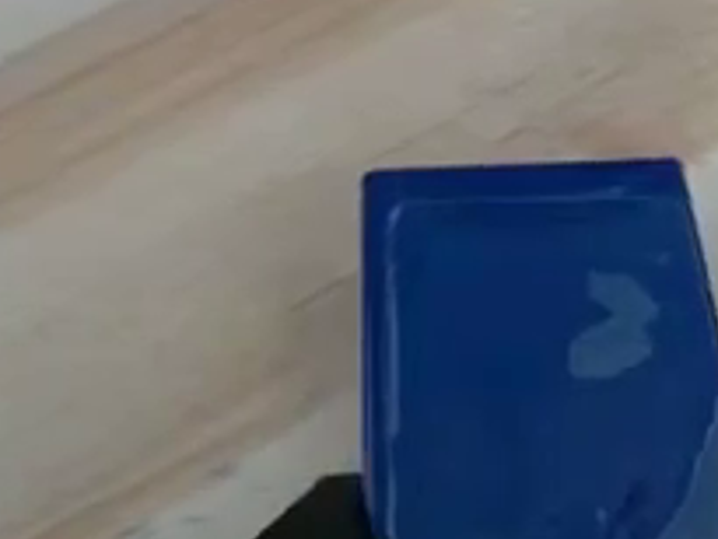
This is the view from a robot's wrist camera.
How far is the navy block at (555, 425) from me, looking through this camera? Roughly 9.2cm.
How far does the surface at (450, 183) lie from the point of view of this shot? Maybe 10.9cm.
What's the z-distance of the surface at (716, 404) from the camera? Around 9.2cm.
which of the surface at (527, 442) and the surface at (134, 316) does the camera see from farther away The surface at (134, 316) is the farther one.
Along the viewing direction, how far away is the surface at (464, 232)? Looks like 10.5cm.
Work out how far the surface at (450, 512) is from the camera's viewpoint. Maybe 8.8cm.
